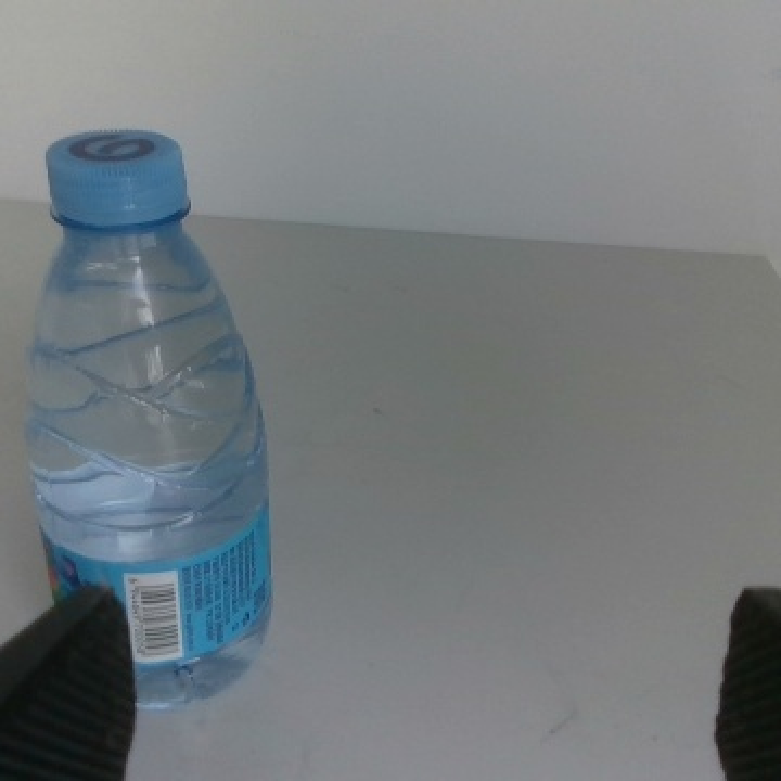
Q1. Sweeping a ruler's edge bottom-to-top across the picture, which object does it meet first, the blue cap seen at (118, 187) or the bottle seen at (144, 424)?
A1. the bottle

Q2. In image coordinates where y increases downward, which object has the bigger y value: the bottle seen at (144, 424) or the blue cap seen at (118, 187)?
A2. the bottle

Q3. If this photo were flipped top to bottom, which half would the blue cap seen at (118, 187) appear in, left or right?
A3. left

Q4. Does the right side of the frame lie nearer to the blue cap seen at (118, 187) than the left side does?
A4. no

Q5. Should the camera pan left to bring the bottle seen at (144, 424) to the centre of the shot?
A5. yes

